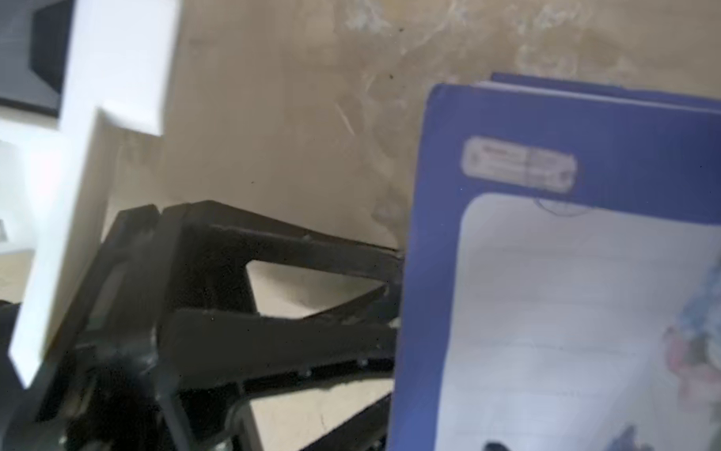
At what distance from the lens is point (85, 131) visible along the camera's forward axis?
0.361 ft

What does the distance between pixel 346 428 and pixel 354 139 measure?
3.85 inches

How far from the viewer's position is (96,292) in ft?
0.458

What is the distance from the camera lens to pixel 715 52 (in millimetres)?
138

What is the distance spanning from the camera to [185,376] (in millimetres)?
120

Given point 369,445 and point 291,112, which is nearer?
point 369,445

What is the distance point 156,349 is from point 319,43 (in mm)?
139

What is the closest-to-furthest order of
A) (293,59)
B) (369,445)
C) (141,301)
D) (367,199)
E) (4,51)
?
(4,51), (141,301), (369,445), (367,199), (293,59)

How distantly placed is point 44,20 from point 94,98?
1.8cm

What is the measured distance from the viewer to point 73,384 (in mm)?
122

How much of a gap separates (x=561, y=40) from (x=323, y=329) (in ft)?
0.337

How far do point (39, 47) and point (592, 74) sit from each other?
5.57 inches

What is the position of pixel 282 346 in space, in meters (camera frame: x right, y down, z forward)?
(-0.020, 0.027, 0.132)

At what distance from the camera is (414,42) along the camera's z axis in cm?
18.9

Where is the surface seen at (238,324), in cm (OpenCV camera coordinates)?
(-3.1, 2.3, 13.2)

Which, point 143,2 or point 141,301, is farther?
point 141,301

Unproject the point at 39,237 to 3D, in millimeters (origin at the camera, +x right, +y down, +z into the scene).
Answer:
(-83, 3, 128)

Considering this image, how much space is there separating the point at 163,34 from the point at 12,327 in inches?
3.76

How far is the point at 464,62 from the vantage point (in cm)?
17.8

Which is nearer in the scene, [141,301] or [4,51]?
[4,51]

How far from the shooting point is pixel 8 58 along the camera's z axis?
0.340 feet

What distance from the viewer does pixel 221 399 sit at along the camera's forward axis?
0.416 ft

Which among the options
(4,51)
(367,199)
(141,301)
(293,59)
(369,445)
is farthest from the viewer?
(293,59)
